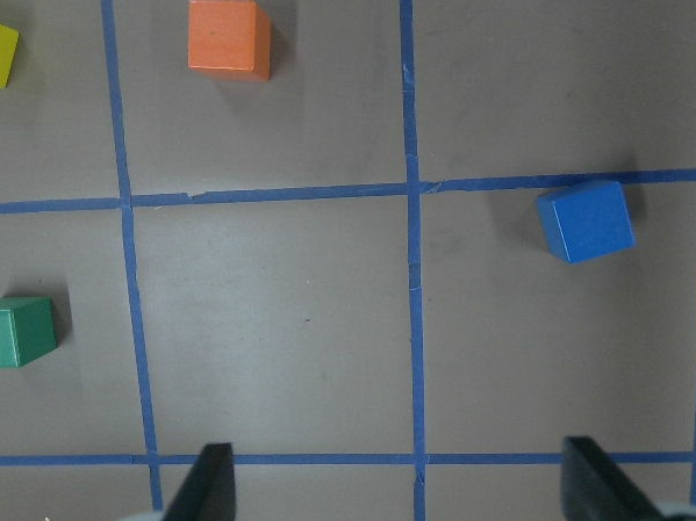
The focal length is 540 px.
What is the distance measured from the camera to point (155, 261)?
470 millimetres

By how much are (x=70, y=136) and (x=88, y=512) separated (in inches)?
13.79

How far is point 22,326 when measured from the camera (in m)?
0.448

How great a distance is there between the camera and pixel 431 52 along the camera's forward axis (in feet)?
1.382

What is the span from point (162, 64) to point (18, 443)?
376 mm

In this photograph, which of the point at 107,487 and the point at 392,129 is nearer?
the point at 392,129

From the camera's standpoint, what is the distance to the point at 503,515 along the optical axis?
1.571 ft

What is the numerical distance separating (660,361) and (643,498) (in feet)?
1.268

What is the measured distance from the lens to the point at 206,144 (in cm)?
44.9

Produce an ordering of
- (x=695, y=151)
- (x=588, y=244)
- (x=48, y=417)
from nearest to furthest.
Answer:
(x=588, y=244), (x=695, y=151), (x=48, y=417)

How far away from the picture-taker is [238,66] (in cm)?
38.8

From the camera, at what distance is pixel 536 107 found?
1.380 feet

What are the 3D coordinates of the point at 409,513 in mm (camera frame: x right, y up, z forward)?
(55, -228, 487)

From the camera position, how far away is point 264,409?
483mm

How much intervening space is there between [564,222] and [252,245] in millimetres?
247

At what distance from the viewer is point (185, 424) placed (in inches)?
19.38

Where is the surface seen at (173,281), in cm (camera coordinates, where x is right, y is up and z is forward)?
(-15.1, -1.8, 47.1)

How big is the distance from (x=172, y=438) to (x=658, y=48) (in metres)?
0.519

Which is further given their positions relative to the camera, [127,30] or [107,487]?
[107,487]

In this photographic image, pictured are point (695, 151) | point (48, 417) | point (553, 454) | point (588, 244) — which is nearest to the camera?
point (588, 244)

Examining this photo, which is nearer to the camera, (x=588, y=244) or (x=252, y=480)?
(x=588, y=244)

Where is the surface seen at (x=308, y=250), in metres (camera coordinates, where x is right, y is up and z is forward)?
(-0.033, 0.009, 0.456)

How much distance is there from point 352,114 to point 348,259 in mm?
119
